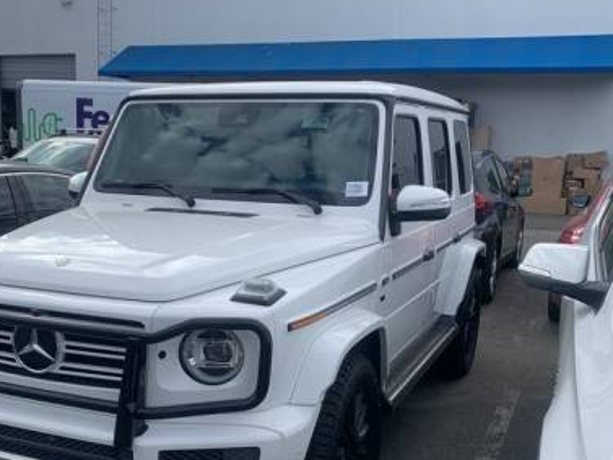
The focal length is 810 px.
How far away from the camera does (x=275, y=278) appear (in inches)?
128

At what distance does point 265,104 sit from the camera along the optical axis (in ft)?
14.5

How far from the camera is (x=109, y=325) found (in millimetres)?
2812

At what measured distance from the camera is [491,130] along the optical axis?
20.8 metres

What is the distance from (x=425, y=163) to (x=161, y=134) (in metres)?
1.57

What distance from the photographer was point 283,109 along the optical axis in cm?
437

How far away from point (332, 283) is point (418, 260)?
1.48m

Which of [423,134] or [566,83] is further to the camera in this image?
[566,83]

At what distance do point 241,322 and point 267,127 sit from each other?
1774 millimetres

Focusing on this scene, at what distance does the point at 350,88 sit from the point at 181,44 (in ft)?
66.3

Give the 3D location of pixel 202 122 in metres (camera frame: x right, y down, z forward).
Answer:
(-0.57, -0.59, 4.47)

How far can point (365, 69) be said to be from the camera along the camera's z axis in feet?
66.9

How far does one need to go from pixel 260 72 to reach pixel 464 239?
16.1 metres

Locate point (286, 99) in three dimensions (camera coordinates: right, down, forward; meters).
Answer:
(-0.11, -0.69, 4.38)

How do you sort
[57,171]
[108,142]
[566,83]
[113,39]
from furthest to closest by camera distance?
[113,39], [566,83], [57,171], [108,142]

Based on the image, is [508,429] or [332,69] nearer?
[508,429]

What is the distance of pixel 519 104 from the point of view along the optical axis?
67.9 feet

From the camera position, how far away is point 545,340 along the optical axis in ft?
25.6

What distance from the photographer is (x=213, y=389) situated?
2.87 metres

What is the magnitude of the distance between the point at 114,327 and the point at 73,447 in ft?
1.58

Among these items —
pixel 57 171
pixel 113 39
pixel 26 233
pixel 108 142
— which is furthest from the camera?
pixel 113 39

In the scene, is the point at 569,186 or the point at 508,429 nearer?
the point at 508,429

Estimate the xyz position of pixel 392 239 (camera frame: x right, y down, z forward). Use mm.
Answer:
(431, 52, 4161)
